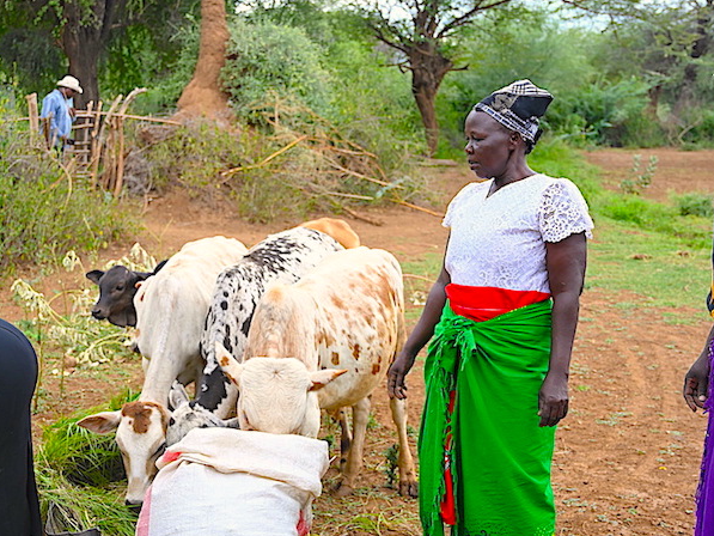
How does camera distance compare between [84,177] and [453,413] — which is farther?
[84,177]

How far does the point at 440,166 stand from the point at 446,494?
18.2m

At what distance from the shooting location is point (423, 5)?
22.9m

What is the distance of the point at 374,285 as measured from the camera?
18.9 feet

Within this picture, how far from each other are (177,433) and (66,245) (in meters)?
7.64

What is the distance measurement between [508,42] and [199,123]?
11179 millimetres

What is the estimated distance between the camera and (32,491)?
3630 millimetres

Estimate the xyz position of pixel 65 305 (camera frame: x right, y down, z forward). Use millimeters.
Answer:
(-2803, 362, 9642)

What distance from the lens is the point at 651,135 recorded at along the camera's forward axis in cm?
3141

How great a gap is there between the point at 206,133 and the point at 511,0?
9.94 meters

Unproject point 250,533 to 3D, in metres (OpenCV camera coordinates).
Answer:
(-0.35, 0.88, 3.37)

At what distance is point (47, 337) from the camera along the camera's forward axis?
7.90 m

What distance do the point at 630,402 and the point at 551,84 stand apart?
2235cm

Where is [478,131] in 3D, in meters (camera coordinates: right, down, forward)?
(0.42, -0.47, 3.62)

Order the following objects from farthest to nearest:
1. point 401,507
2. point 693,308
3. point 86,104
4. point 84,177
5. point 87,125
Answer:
point 86,104
point 87,125
point 84,177
point 693,308
point 401,507

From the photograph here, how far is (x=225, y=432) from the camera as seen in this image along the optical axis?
3.64 metres

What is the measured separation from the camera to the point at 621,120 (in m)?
30.3

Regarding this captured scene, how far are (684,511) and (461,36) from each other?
1963 cm

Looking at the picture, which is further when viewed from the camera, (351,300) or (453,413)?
(351,300)

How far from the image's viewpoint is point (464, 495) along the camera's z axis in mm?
3696

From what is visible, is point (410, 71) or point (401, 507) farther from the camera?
point (410, 71)

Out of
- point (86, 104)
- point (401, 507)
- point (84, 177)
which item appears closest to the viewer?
point (401, 507)

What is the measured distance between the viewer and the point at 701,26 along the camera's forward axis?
3348 centimetres
